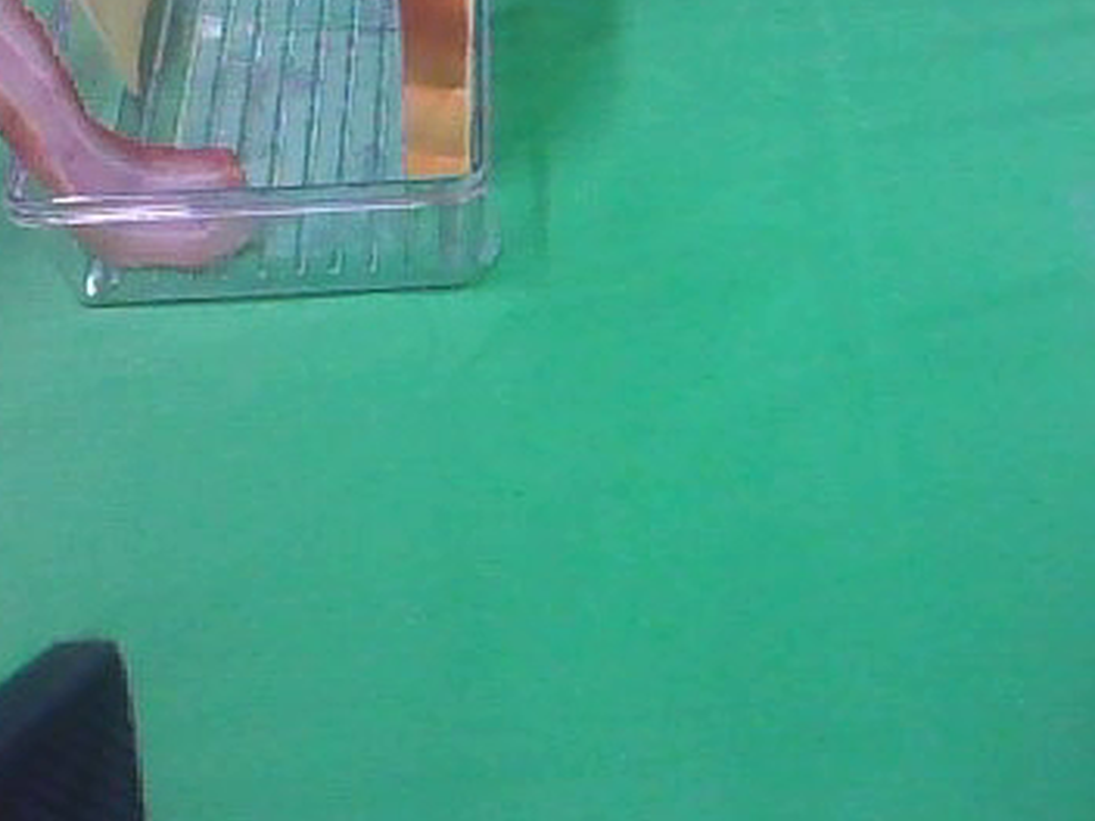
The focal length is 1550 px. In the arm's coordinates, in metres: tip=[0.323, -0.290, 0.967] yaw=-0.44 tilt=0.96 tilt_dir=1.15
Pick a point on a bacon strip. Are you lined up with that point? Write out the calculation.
Bacon strip: at (10, 66)
Spot straight below the gripper: below the picture
Gap right in the picture ≈ -0.159 m
Gap up in the picture ≈ 0.258 m
Picture right, in the arm's axes = (cos(yaw), sin(yaw)) = (cos(-0.44), sin(-0.44)) = (0.905, -0.426)
Picture up, in the arm's axes = (-sin(yaw), cos(yaw)) = (0.426, 0.905)
Move = gap right * picture right + gap up * picture up = -0.159 * (0.905, -0.426) + 0.258 * (0.426, 0.905) = (-0.034, 0.301) m
Target = tip + move = (0.323, -0.290) + (-0.034, 0.301) = (0.289, 0.011) m
Distance to move = sqrt((-0.034)^2 + 0.301^2) = 0.303 m
Lined up (within 0.02 m)? 0.303 >= 0.02, so no
